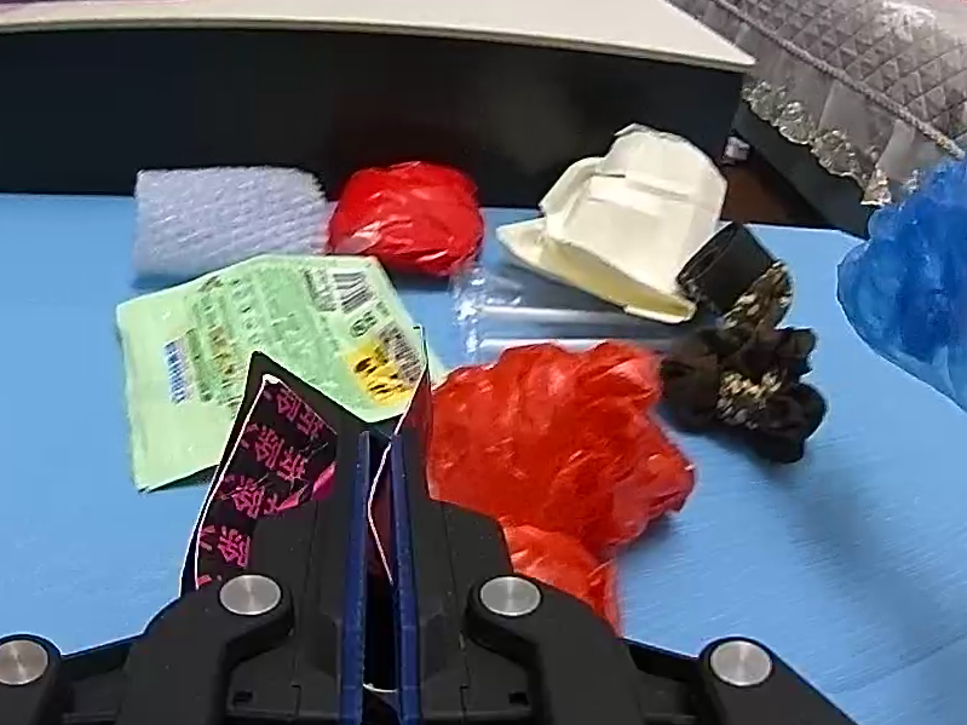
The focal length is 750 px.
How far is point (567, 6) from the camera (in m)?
0.42
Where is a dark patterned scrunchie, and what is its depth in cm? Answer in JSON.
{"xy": [746, 370], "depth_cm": 26.5}
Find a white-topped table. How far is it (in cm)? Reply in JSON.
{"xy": [504, 7], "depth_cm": 40.1}
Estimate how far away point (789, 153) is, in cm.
108.5
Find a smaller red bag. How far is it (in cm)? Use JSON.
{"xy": [407, 219], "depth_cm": 34.4}
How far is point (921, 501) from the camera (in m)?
0.24
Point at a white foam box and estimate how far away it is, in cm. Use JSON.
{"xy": [637, 225], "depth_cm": 36.5}
